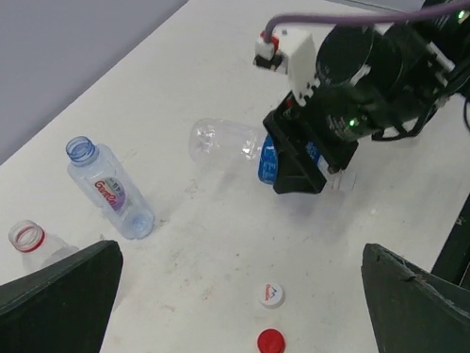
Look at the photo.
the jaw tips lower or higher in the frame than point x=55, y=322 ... Higher.
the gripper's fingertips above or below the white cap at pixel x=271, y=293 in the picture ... Above.
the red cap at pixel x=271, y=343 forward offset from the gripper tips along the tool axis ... 9.4cm.
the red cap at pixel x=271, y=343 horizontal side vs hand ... Right.
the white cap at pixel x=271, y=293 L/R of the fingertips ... Right.
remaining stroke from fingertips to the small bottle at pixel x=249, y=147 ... 35.1cm.
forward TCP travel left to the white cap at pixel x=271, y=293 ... 15.3cm.
